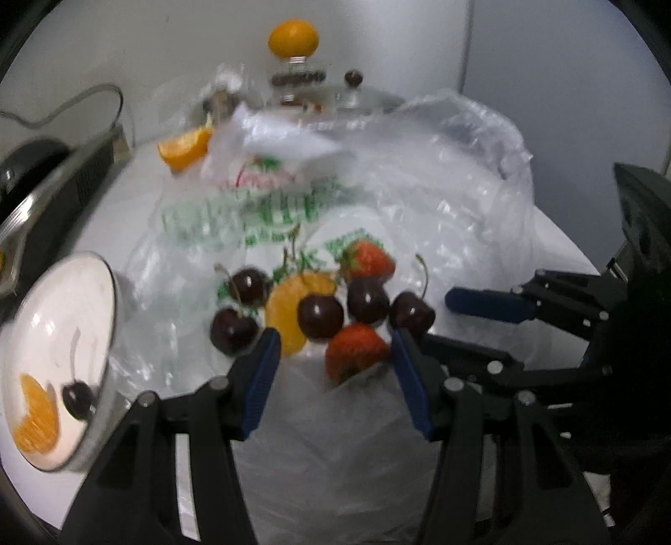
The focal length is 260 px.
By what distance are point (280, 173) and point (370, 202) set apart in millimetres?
87

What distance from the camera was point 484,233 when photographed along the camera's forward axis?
193mm

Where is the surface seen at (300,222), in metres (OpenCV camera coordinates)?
(-0.029, -0.041, 0.217)

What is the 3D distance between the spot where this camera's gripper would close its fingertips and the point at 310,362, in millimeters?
22

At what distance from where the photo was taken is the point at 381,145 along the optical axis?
0.187 m

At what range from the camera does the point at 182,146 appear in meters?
0.263

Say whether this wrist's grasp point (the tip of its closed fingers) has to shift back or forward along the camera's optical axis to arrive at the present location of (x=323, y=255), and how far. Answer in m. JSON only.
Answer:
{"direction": "forward", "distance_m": 0.064}

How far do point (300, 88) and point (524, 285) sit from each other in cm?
48.3

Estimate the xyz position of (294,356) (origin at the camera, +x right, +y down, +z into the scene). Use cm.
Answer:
(-2.3, 4.9, 14.0)

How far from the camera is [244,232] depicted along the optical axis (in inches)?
8.06

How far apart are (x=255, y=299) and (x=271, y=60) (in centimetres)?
58.3

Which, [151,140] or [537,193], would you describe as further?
[151,140]

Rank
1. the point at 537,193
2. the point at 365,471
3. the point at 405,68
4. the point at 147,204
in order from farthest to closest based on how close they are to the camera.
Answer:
the point at 405,68 → the point at 537,193 → the point at 147,204 → the point at 365,471

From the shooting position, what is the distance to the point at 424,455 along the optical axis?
0.101m

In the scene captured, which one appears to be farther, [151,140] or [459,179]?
[151,140]

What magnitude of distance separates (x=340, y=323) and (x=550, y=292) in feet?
0.423

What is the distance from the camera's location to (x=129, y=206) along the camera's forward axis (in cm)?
24.8

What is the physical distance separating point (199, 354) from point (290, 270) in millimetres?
87

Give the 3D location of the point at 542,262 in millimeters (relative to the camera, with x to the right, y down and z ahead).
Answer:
(216, -8, 202)

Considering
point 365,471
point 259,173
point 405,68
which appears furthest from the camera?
point 405,68

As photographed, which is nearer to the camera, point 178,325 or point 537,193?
point 178,325

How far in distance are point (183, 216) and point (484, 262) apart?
0.799ft

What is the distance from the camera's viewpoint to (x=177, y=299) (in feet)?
0.521

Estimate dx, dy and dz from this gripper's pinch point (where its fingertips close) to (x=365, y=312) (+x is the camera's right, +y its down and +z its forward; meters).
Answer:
(0.017, -0.012, 0.005)

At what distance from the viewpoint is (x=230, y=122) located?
14.7 centimetres

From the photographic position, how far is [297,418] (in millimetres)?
116

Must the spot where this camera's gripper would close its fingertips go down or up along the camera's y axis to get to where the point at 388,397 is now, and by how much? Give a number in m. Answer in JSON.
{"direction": "down", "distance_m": 0.034}
